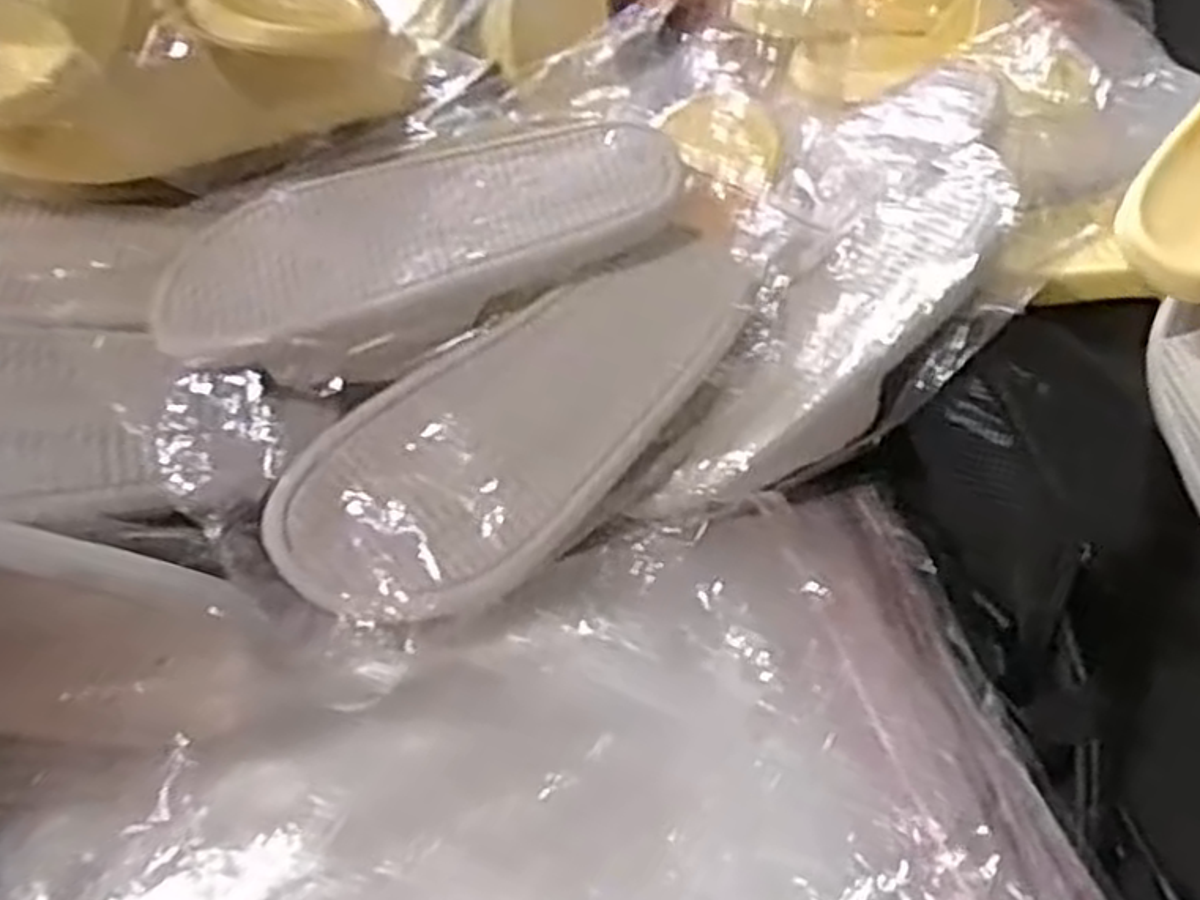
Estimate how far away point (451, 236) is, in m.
0.524
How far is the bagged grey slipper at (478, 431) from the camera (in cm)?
55.0
